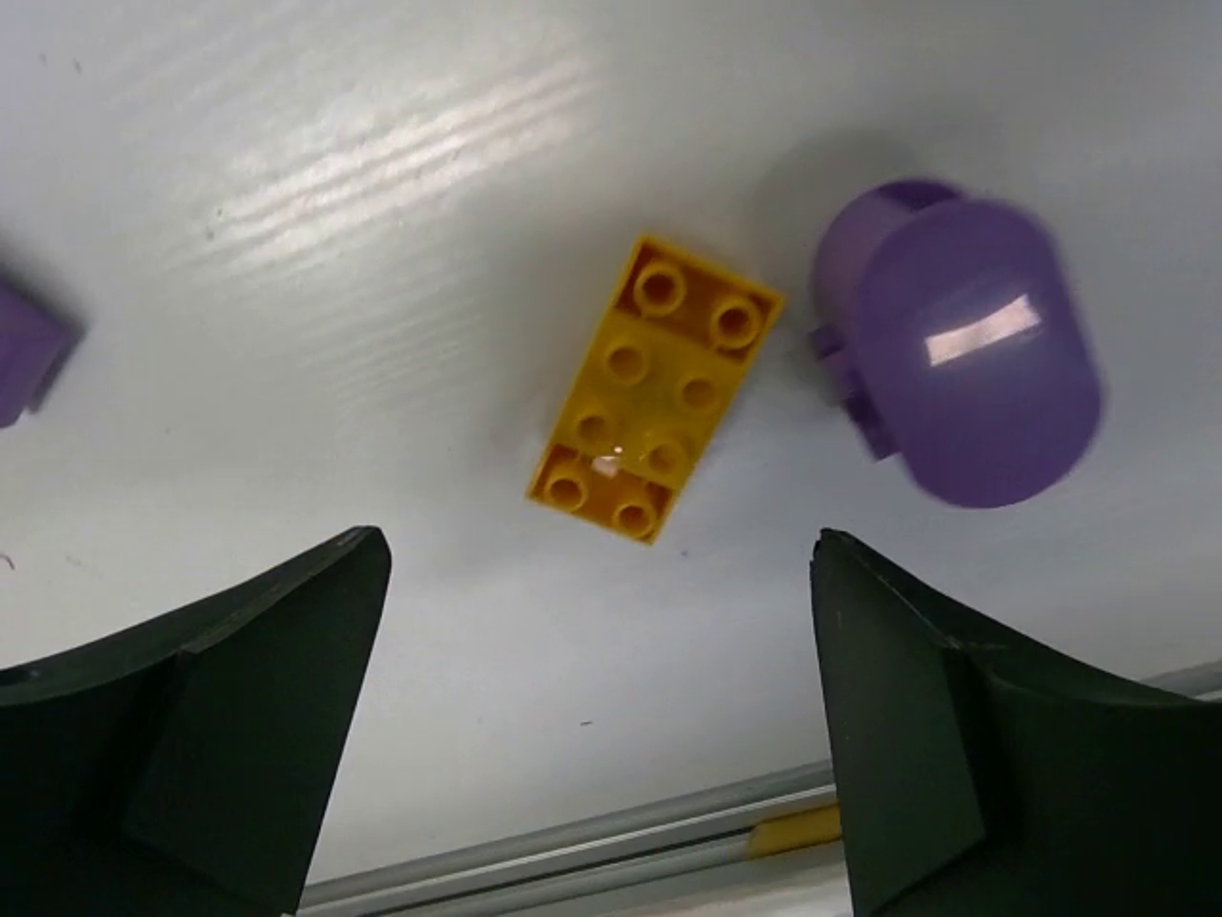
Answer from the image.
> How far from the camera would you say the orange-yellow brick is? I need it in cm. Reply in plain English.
The depth is 14.9 cm.
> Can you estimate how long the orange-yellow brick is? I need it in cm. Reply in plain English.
Estimated 6.1 cm.
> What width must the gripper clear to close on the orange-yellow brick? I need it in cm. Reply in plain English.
3.1 cm or so.
